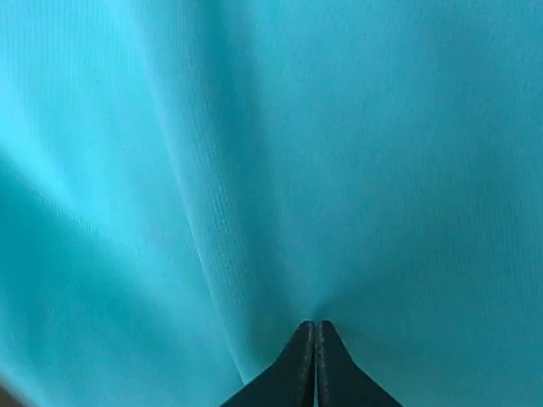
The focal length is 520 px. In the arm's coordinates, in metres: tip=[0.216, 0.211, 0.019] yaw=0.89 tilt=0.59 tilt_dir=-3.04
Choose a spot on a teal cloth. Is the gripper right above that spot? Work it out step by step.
Teal cloth: at (459, 152)
Where the gripper would land: (319, 327)
Offset right in the picture ≈ 0.034 m
Offset up in the picture ≈ 0.055 m
Picture right, in the arm's axes = (cos(yaw), sin(yaw)) = (cos(0.89), sin(0.89)) = (0.629, 0.777)
Picture up, in the arm's axes = (-sin(yaw), cos(yaw)) = (-0.777, 0.629)
Move = offset right × picture right + offset up × picture up = 0.034 × (0.629, 0.777) + 0.055 × (-0.777, 0.629) = (-0.021, 0.061) m
Goal = tip + move = (0.216, 0.211) + (-0.021, 0.061) = (0.195, 0.272) m
Length of the move = √((-0.021)² + 0.061²) = 0.065 m
Lined up (within 0.02 m)? 0.065 ≥ 0.02, so no
